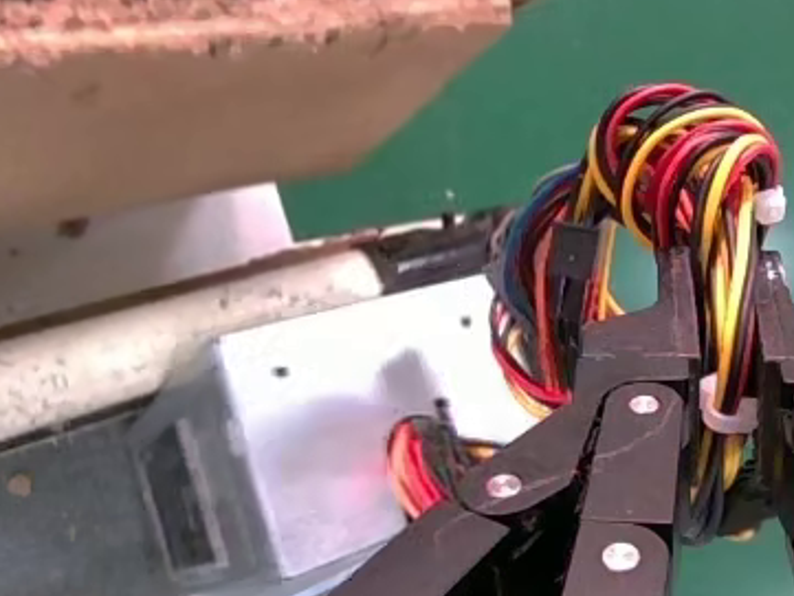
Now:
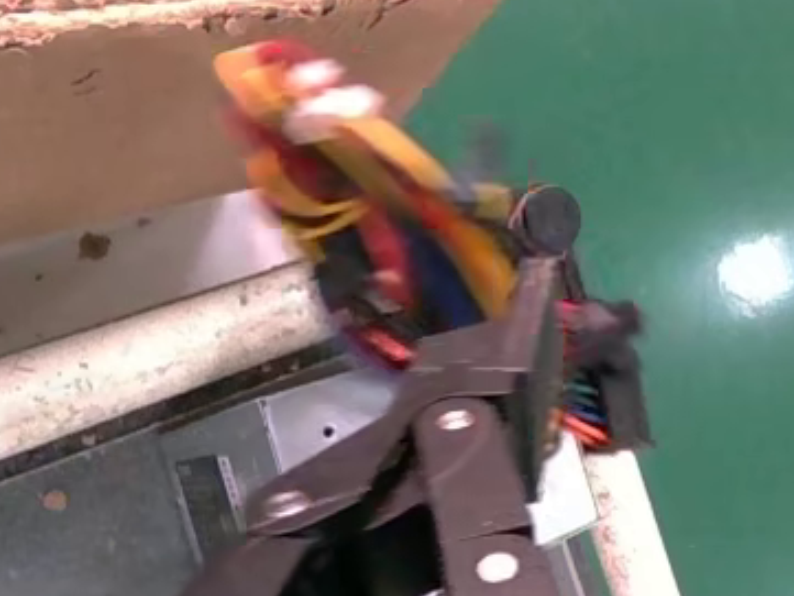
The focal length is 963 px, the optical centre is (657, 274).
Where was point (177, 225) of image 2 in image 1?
[157, 210]
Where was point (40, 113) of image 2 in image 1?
[38, 122]
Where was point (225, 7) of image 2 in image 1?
[231, 34]
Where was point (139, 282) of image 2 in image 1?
[115, 264]
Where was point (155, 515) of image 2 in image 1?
[119, 505]
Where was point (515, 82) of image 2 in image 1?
[504, 69]
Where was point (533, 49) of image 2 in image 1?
[524, 37]
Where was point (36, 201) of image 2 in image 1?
[24, 195]
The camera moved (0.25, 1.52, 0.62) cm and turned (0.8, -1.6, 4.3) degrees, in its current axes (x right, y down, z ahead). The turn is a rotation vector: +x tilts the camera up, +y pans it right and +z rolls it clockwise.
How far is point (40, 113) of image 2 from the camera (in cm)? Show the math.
Same point in image 1: (38, 122)
Lens distortion: small
Without the rotation = (38, 122) rotated by (-0.8, 1.6, -4.3) degrees = (67, 183)
Parallax in y = 183 − 113 = 70 px
Pixels from centre = 183 − 274 = -91 px
Depth = (focal length × move down − pixels from centre × move ahead) ÷ parallax = (963 × 1.52 − (-91) × 0.62) ÷ 70 = (1463.76 − (-56.42)) ÷ 70 = 1520.18 ÷ 70 = 21.7 cm
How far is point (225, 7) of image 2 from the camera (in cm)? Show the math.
Same point in image 1: (231, 34)
Lens distortion: small
Without the rotation = (231, 34) rotated by (-0.8, 1.6, -4.3) degrees = (248, 82)
Parallax in y = 82 − 7 = 75 px
Pixels from centre = 82 − 274 = -192 px
Depth = (focal length × move down − pixels from centre × move ahead) ÷ parallax = (963 × 1.52 − (-192) × 0.62) ÷ 75 = (1463.76 − (-119.04)) ÷ 75 = 1582.8 ÷ 75 = 21.1 cm
